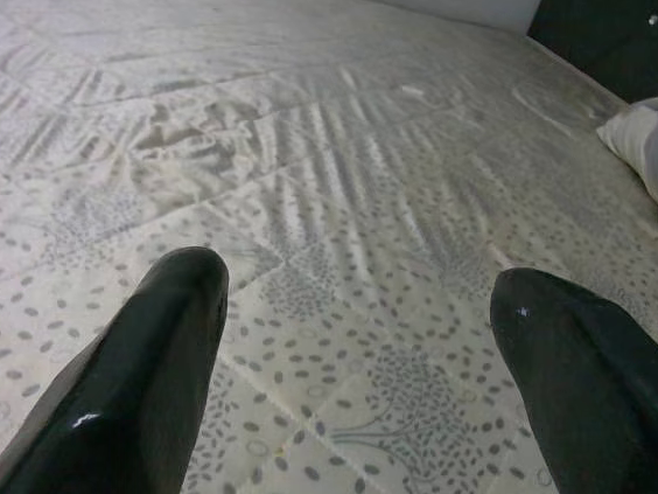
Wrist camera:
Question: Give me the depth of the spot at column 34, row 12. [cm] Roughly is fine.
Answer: 64 cm

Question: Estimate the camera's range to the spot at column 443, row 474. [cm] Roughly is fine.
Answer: 26 cm

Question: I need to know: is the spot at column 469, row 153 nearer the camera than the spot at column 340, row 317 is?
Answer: No

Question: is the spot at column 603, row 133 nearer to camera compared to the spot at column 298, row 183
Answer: No

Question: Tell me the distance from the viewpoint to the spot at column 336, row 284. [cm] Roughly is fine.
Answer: 36 cm

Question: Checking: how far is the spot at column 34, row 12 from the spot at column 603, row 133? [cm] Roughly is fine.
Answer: 89 cm

